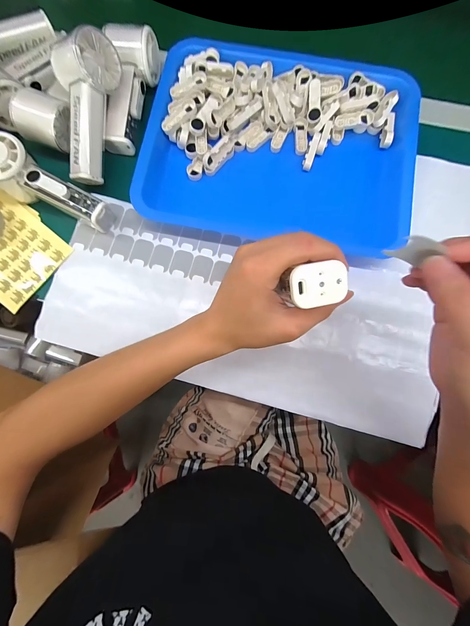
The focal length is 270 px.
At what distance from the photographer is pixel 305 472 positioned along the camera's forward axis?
417 millimetres

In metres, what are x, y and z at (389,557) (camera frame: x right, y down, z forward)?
(0.519, 0.823, 0.921)

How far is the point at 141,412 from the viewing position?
95.0cm

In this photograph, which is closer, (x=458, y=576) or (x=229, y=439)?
(x=458, y=576)

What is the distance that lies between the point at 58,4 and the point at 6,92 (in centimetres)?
81.1

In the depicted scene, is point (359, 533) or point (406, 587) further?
point (359, 533)

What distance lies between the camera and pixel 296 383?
1.092 ft

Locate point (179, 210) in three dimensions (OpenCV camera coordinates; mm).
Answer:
(-71, -132, 351)

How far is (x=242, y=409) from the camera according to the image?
419mm

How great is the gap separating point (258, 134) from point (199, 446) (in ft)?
1.484

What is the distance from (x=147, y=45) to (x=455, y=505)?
23.24 inches

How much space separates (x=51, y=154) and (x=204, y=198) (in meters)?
0.209

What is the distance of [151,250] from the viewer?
0.344 meters

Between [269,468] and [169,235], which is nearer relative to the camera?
[169,235]

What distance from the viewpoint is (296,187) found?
1.196 feet

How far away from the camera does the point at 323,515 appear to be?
39.3 cm

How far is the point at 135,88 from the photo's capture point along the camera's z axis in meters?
0.350

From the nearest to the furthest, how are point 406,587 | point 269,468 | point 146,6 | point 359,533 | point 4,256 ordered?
point 4,256 → point 269,468 → point 146,6 → point 406,587 → point 359,533

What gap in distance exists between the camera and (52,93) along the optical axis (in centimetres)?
34.5

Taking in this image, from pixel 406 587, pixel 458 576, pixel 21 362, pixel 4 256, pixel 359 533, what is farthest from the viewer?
pixel 359 533

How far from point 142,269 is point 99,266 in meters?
0.054

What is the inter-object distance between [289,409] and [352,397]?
0.076m

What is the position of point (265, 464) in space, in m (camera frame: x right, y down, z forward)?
(0.046, 0.227, 0.411)
